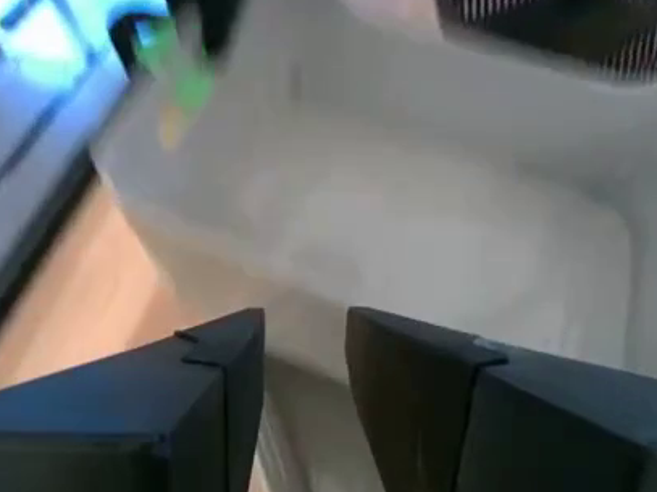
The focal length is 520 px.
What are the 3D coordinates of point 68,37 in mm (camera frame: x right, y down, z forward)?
(-1049, -845, 1987)

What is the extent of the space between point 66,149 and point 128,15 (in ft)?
4.23

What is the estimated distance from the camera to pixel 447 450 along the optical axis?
2.92 inches

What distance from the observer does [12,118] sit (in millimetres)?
1731

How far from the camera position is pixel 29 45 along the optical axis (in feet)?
6.54

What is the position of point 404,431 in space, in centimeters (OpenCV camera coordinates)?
(1.2, 3.0, 8.7)

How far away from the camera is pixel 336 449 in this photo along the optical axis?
275 millimetres

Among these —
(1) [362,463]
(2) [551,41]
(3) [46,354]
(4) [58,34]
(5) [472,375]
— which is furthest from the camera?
(4) [58,34]

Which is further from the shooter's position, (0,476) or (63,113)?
(63,113)

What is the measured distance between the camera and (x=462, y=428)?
70mm

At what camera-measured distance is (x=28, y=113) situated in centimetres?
173.9

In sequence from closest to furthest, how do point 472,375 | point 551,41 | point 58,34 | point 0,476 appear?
point 0,476 → point 472,375 → point 551,41 → point 58,34

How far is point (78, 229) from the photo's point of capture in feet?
1.32

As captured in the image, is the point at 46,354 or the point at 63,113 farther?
the point at 63,113

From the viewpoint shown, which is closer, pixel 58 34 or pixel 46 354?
pixel 46 354

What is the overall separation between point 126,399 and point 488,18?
47.7cm

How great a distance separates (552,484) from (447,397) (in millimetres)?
20

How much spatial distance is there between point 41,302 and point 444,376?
0.37 m

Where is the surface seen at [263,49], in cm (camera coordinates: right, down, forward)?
(-2.8, -8.6, 22.5)

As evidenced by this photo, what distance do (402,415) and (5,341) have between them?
0.36m

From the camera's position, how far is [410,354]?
0.270ft

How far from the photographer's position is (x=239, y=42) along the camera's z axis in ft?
0.71

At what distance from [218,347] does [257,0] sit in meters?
0.18
